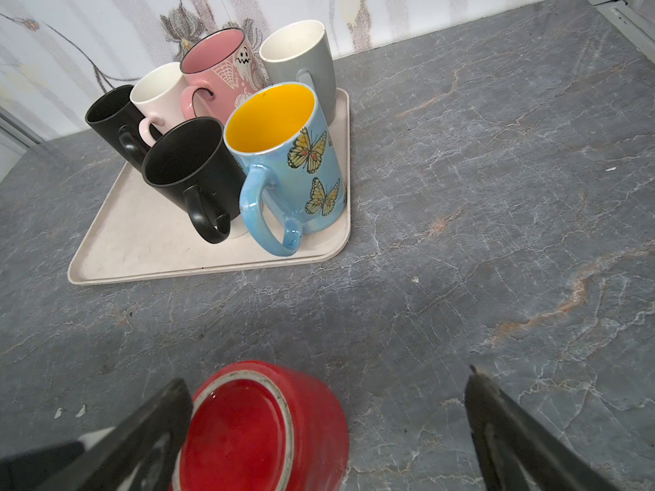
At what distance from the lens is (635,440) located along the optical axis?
0.558 feet

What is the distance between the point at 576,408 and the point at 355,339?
0.151 metres

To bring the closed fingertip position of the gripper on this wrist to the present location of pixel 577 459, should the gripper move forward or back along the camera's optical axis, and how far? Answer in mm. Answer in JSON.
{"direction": "back", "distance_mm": 33}

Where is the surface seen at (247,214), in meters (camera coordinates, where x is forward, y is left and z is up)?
(0.209, 0.060, 0.023)

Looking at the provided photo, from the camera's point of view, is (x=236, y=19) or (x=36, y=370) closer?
(x=36, y=370)

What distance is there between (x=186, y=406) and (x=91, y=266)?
387 millimetres

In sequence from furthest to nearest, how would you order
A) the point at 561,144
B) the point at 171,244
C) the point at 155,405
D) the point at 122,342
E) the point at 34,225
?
the point at 34,225, the point at 171,244, the point at 122,342, the point at 561,144, the point at 155,405

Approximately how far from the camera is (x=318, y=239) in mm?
296

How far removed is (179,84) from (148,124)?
2.39 inches

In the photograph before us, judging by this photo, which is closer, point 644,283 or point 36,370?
point 644,283

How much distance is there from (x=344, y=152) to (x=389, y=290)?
0.589ft

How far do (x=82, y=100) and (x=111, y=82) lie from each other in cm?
9.9

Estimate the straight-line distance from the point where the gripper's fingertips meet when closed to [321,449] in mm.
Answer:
90

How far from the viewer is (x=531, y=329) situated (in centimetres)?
21.0

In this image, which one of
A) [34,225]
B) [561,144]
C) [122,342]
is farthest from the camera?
[34,225]

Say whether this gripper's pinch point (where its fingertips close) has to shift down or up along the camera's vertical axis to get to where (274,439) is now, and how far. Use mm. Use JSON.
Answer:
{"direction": "down", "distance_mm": 44}

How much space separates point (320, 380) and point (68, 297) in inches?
14.07

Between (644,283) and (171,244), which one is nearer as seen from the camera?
(644,283)

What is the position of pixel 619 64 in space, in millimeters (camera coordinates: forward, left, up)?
(304, -328, 191)

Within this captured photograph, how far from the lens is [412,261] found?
10.26 inches

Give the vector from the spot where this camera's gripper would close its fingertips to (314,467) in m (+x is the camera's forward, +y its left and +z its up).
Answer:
(0.056, 0.006, -0.063)

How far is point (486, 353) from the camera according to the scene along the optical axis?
21.1 centimetres

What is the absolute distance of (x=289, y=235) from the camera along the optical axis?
271 millimetres

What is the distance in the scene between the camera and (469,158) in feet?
0.974

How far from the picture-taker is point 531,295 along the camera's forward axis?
0.221 m

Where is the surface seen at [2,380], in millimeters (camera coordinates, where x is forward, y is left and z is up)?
(326, 376, -146)

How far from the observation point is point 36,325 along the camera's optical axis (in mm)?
354
